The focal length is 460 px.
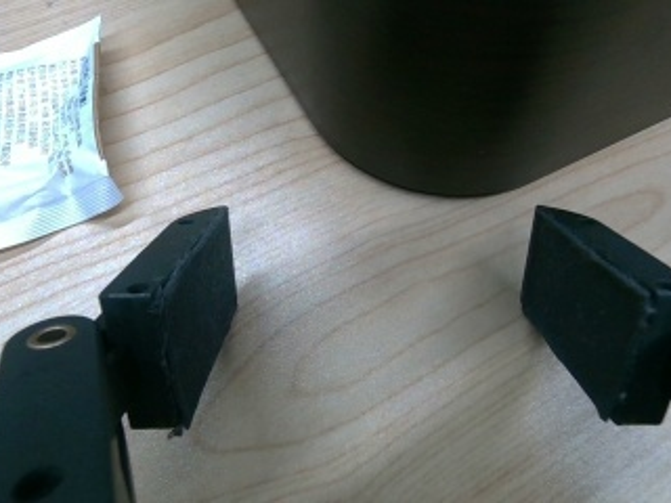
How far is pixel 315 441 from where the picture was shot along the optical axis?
0.092 m

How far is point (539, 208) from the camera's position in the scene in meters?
0.089

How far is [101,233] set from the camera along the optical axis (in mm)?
113

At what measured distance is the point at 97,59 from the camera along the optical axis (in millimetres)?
139

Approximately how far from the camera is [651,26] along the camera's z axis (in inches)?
2.96

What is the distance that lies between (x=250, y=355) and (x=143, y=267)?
36mm

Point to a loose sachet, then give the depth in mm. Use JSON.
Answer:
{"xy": [15, 143], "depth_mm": 122}

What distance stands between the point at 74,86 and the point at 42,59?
0.023m

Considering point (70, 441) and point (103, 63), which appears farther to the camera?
point (103, 63)

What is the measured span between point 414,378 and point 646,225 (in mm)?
72

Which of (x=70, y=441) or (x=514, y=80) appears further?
(x=514, y=80)

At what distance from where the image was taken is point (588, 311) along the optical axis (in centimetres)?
7.3

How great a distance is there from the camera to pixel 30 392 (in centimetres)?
5.4

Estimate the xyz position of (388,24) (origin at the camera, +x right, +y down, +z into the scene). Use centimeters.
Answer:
(0.9, -3.7, 7.4)

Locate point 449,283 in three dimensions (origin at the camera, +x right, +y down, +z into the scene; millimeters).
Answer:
(27, 8, 105)

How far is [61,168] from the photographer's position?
11.6 centimetres

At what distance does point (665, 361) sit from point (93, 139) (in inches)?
4.99

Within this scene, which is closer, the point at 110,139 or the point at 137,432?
the point at 137,432
